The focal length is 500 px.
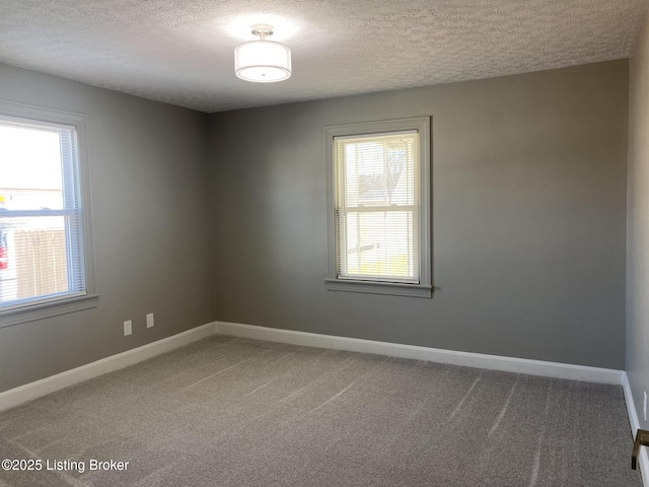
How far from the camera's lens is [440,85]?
411 cm

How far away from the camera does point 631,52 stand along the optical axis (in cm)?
331

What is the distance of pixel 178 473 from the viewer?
8.38 ft

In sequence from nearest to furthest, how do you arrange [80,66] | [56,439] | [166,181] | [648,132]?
[648,132] → [56,439] → [80,66] → [166,181]

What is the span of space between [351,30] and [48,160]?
242 cm

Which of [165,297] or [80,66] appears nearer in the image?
[80,66]

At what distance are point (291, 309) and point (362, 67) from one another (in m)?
2.41

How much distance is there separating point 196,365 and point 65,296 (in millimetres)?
1174

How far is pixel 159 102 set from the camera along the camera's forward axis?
15.2ft

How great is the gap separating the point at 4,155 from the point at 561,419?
402 cm

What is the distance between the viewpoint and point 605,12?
2654 millimetres

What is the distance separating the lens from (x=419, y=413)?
324 centimetres

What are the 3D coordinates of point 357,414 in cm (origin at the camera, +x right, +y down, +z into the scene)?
(21, 110, 324)

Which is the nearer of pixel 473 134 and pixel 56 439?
pixel 56 439

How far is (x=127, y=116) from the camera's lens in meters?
4.31

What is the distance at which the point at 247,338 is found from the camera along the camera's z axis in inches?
203

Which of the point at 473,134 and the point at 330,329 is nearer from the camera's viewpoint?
the point at 473,134

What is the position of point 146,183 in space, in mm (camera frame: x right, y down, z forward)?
(-1594, -541, 4520)

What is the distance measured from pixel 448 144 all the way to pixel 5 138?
3266 millimetres

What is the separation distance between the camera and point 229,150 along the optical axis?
5.16 metres

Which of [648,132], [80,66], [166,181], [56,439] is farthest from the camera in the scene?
[166,181]

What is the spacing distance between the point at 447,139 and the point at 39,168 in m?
3.12

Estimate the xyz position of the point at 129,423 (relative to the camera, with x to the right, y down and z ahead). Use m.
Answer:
(-1.22, 1.12, 3.15)
